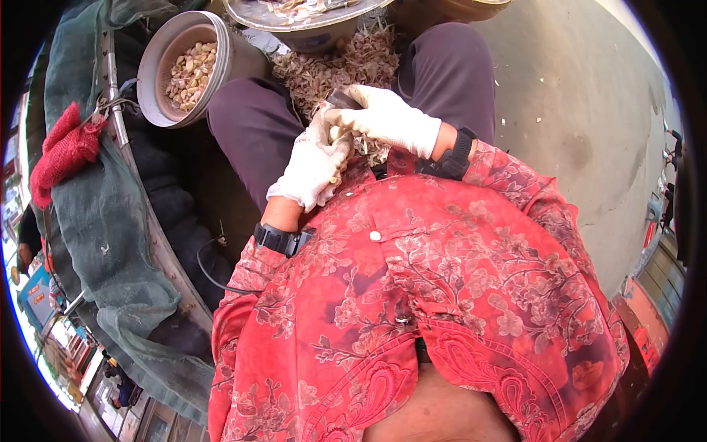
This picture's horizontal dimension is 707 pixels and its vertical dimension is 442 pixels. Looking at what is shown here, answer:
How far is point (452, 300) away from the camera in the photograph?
0.158 meters

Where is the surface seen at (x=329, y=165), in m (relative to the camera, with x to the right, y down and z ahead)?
(-0.024, -0.058, 0.286)

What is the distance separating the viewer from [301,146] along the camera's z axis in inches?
11.22

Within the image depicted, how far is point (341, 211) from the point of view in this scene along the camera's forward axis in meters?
0.241

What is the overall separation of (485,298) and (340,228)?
0.153 m

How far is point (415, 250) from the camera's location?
20.0 cm

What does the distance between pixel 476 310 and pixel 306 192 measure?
226 mm

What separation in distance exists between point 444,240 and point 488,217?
0.203 ft

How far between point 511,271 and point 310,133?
0.912ft

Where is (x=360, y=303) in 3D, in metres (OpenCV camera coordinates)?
(0.011, 0.078, 0.177)

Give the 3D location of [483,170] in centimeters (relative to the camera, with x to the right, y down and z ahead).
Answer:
(15.6, -4.6, 22.3)

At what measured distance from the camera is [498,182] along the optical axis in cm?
21.8

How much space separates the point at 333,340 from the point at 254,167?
27.9 cm

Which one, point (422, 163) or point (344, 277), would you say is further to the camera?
point (422, 163)

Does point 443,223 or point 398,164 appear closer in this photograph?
point 443,223

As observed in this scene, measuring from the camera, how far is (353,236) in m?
0.219

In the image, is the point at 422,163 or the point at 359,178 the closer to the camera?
the point at 422,163

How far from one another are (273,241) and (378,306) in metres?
0.164

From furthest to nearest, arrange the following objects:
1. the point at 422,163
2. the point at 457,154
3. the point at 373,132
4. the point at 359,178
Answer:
1. the point at 359,178
2. the point at 422,163
3. the point at 373,132
4. the point at 457,154

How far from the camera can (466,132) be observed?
22.6cm

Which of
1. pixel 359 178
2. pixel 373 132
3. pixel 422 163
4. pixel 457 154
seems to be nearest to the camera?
pixel 457 154

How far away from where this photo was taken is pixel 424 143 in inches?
9.32

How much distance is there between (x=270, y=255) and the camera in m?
0.282
